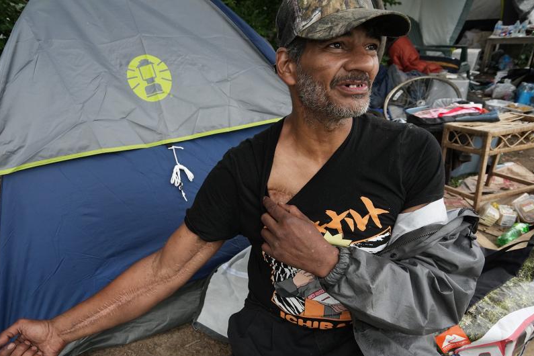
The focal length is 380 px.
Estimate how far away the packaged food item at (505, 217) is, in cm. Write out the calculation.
Opposite edges: (506, 204), (506, 227)
True size ≈ 17.3 cm
Apparent size = 227 - 204 = 23 px
Distance = focal length · true size / apparent size = 380 · 17.3 / 23 = 285.8 cm
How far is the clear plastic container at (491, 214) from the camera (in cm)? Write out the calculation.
Opposite edges: (490, 202), (490, 226)
True size ≈ 19.0 cm
Apparent size = 226 - 202 = 24 px
Distance = focal length · true size / apparent size = 380 · 19.0 / 24 = 300.8 cm
